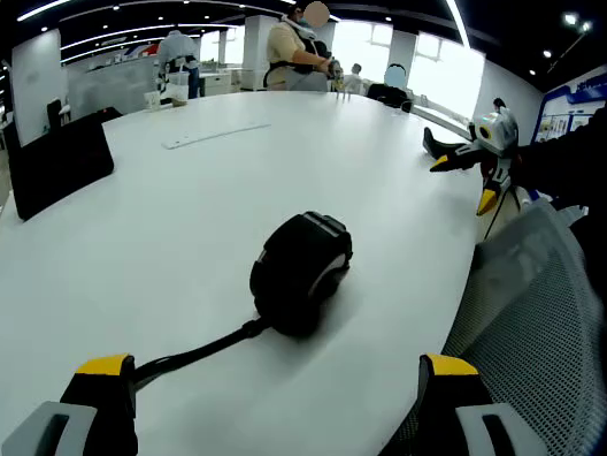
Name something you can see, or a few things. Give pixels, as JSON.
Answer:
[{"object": "mesh chair", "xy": [531, 299]}]

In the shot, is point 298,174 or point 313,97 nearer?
point 298,174

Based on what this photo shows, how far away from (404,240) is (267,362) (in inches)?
9.86

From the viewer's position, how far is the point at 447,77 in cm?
326.2

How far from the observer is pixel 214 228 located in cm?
28.6

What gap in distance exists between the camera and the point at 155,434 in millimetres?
100

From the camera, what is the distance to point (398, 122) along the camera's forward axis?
1108 millimetres

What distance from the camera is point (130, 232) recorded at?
0.835 feet

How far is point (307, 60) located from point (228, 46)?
17.470 ft

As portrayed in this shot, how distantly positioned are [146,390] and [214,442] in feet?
0.21

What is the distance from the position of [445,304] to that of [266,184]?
1.024 ft

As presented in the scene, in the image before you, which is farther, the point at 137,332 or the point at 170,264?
the point at 170,264

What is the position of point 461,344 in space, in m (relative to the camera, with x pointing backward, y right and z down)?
(-0.205, 0.179, 0.123)

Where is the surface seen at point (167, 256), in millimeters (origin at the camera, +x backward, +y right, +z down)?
(-236, -149, 29)

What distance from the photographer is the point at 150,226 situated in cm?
26.8

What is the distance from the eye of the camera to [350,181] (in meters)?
0.44

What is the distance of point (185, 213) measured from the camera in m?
0.30
